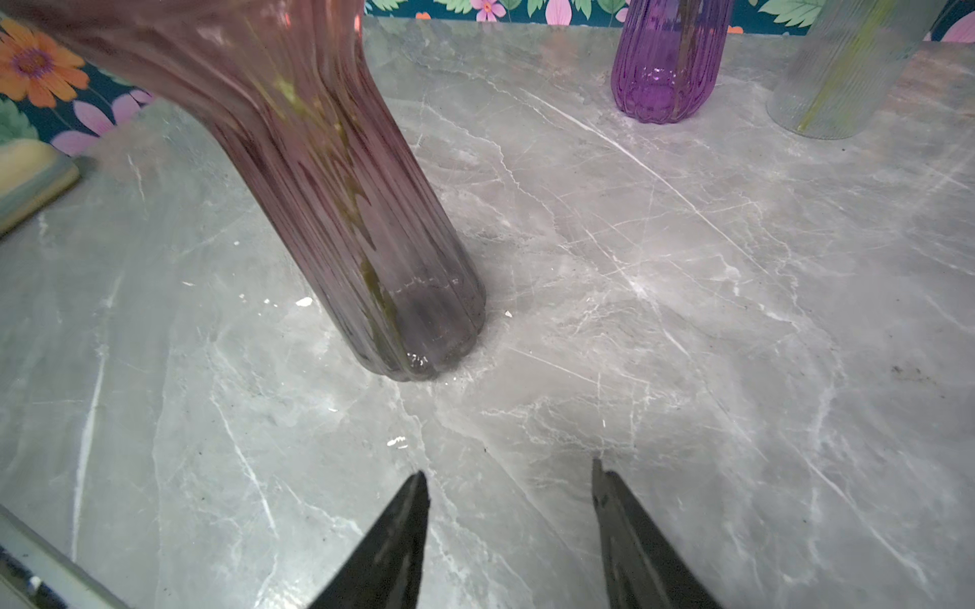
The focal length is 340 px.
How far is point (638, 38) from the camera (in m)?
0.337
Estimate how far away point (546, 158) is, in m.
0.361
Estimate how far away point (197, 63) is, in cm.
8.8
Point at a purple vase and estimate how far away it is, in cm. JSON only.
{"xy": [672, 41], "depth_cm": 32.7}
